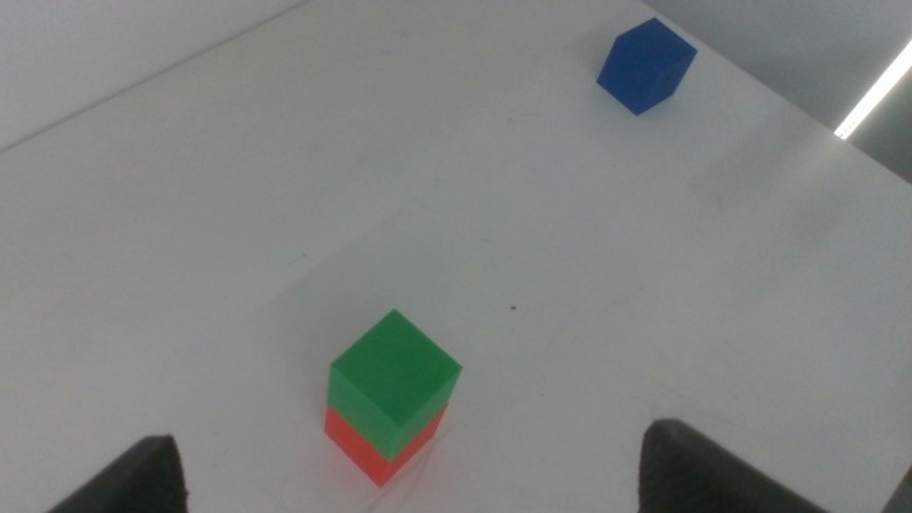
**Approach-axis distance from fingertips to the green cube, please. A rough figure will do. Say it as you would aloud.**
twenty-three centimetres

